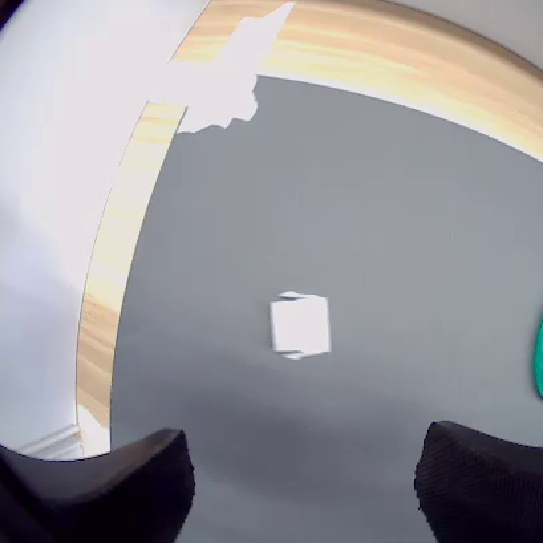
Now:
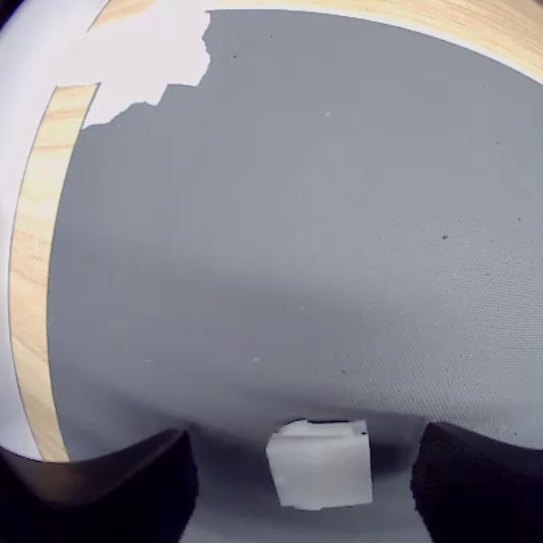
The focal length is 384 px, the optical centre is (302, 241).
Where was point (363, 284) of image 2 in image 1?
[325, 224]
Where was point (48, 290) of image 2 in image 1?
[142, 224]
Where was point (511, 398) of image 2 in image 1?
[417, 306]
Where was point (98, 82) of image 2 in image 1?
[186, 106]
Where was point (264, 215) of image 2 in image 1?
[281, 189]
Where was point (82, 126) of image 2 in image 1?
[177, 131]
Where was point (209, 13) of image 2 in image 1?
[256, 76]
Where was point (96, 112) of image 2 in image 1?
[186, 124]
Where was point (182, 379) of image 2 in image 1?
[228, 270]
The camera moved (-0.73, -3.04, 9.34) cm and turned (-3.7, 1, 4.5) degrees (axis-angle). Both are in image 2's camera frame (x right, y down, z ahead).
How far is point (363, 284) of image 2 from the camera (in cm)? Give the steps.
In image 1: (325, 224)
Lens distortion: small
Without the rotation = (325, 224) rotated by (3.7, -1, -4.5) degrees = (316, 198)
Disparity in y = 198 - 284 = -86 px
Pixels from centre = 198 - 241 = -43 px
Depth = (focal length * move down - pixels from centre * move ahead) / disparity = (384 * (-3.04) - (-43) * 9.34) / (-86) = (-1167.36 - (-401.62)) / (-86) = -765.74 / (-86) = 8.9 cm
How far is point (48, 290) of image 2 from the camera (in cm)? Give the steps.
In image 1: (142, 224)
Lens distortion: too large to triangulate
Depth by eye ≈ 9.2 cm
